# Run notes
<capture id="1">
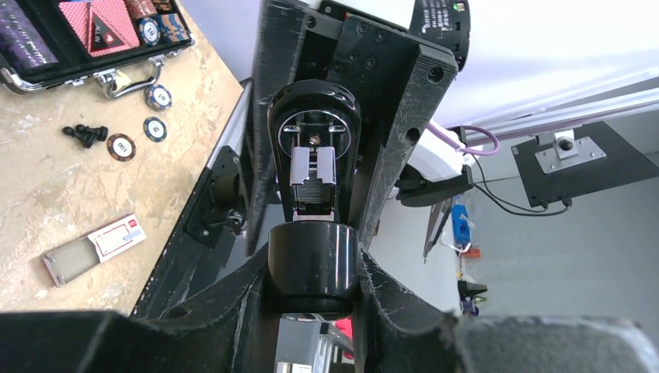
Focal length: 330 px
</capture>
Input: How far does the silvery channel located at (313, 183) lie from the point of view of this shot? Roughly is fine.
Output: About 12cm
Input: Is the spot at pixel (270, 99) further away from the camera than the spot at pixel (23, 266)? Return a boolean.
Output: False
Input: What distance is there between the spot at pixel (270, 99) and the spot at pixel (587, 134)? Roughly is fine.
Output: About 85cm
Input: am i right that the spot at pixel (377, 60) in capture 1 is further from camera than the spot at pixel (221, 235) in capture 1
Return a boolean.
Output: False
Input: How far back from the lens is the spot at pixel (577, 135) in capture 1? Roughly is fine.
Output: About 77cm
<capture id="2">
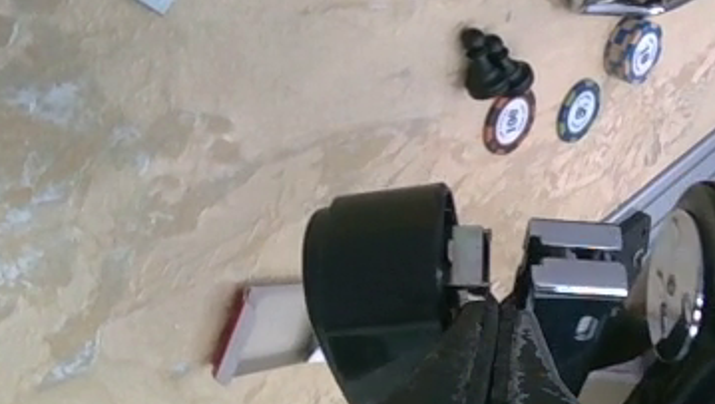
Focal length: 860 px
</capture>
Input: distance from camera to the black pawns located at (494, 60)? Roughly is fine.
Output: About 41cm
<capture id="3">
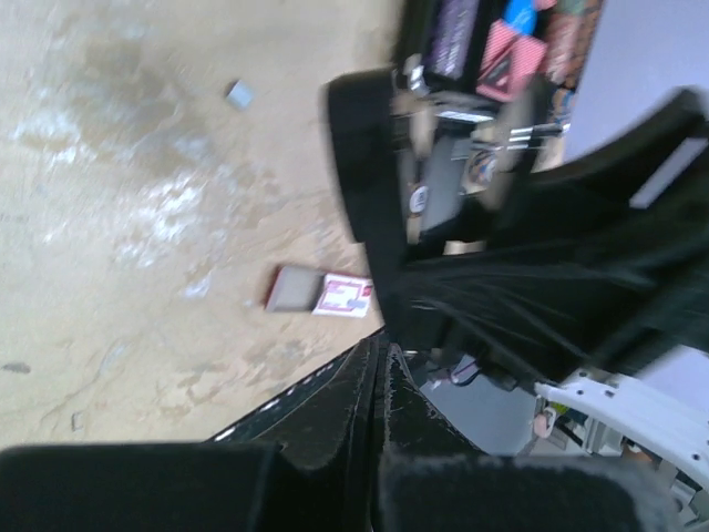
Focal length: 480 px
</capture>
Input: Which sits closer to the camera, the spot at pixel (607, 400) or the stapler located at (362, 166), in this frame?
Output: The stapler located at (362, 166)
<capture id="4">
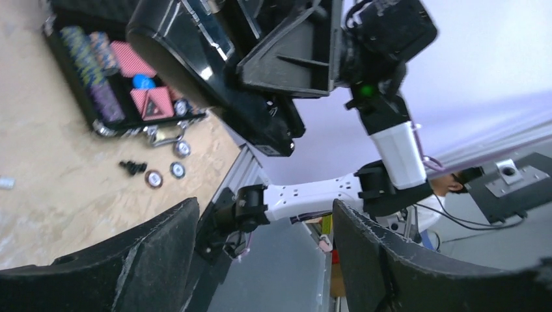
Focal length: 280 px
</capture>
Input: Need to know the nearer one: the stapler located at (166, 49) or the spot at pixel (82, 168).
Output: The stapler located at (166, 49)
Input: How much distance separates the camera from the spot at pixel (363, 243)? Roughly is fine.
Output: About 10cm
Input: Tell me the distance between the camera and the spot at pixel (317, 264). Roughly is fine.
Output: About 100cm
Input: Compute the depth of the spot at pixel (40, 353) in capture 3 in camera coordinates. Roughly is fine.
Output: About 31cm
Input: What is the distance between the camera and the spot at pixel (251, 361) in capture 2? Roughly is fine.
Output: About 39cm
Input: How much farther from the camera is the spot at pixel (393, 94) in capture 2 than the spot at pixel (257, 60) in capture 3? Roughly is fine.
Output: 6cm
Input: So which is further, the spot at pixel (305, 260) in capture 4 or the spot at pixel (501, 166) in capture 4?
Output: The spot at pixel (305, 260) in capture 4
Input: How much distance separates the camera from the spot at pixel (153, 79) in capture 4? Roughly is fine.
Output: About 62cm
